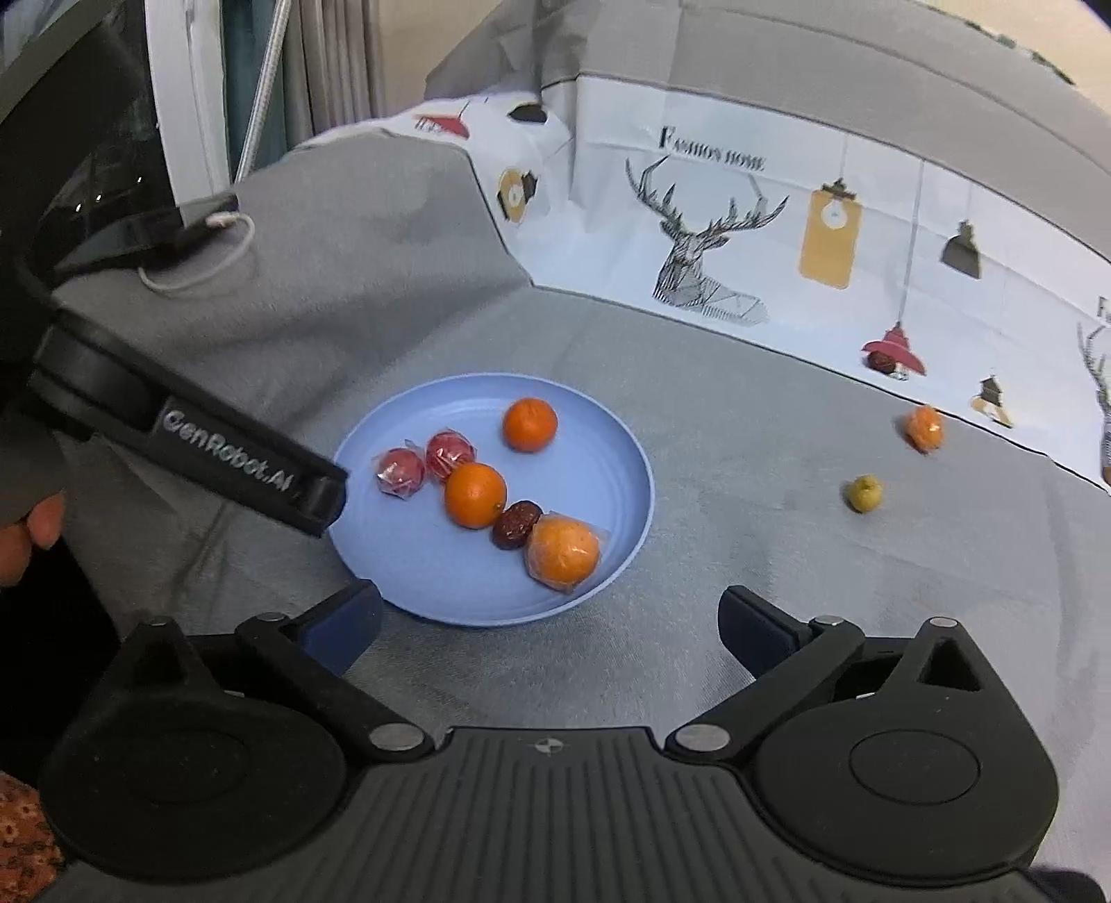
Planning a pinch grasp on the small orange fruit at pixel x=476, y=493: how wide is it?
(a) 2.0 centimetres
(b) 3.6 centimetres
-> b
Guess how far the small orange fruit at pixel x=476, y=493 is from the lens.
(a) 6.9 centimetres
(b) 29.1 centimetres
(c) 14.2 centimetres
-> b
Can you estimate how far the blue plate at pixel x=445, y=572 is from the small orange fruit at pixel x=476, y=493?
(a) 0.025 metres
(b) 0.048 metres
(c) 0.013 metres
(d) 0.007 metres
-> b
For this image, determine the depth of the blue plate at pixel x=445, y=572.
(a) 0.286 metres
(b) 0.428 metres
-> a
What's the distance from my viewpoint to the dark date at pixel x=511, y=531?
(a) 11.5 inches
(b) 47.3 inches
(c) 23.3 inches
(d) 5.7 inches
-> a
